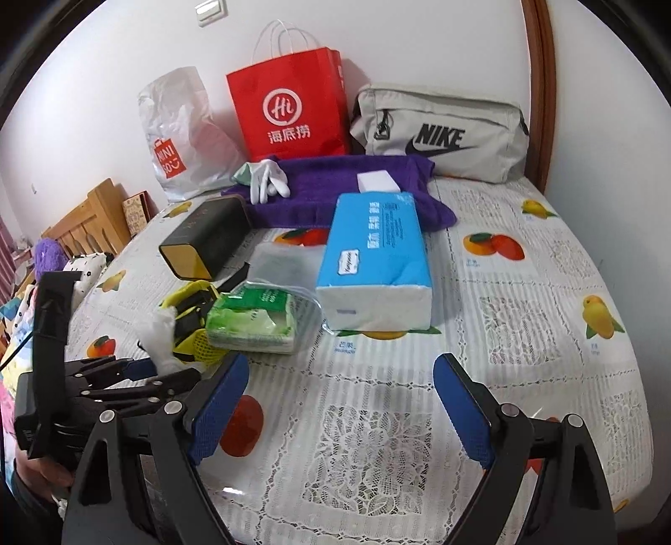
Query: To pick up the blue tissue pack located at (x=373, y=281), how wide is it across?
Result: 8.3 cm or so.
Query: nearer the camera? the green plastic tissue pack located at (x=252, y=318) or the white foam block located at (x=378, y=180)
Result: The green plastic tissue pack, I think.
